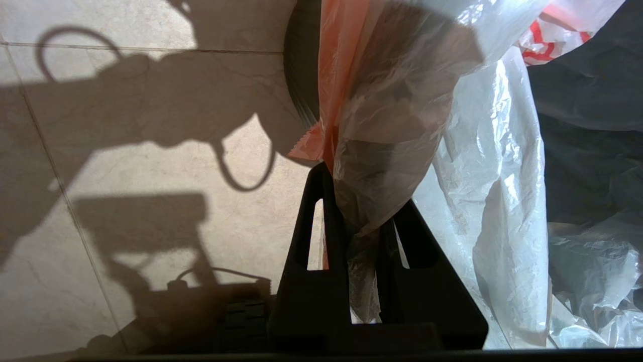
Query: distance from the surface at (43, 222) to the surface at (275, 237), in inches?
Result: It comes to 11.2 inches.
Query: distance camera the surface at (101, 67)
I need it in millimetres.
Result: Depth: 327 millimetres.
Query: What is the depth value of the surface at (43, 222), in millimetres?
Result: Roughly 398 millimetres.
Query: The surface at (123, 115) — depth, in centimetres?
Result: Close to 35.3 centimetres.
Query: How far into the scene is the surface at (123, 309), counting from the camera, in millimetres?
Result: About 486 millimetres from the camera.
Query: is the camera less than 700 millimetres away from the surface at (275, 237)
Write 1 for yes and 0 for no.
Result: 1
